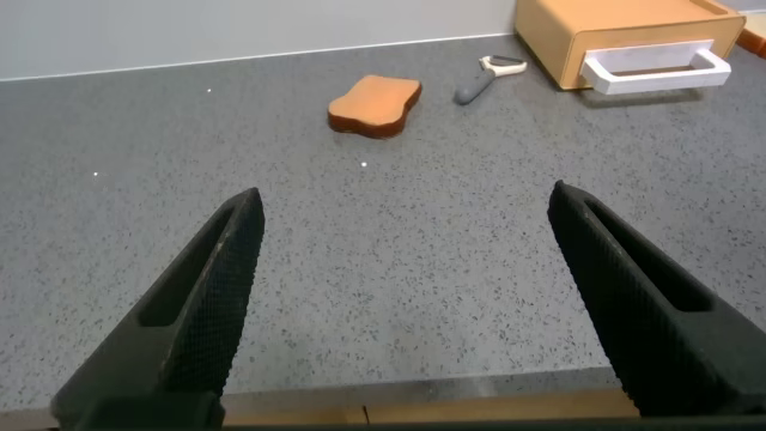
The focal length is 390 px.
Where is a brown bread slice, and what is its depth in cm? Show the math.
Location: (368, 113)
Edge pixels: (331, 101), (408, 110)
Size in pixels = sqrt((408 - 331)^2 + (110 - 101)^2) = 78 px
Actual size ≈ 9.7 cm
Distance from the camera = focal length * actual size / size in pixels = 390 * 9.7 / 78 = 48.5 cm
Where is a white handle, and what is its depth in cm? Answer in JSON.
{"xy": [679, 54], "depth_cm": 46.2}
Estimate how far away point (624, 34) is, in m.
0.447
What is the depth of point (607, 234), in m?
0.094
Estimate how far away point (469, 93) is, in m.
0.488
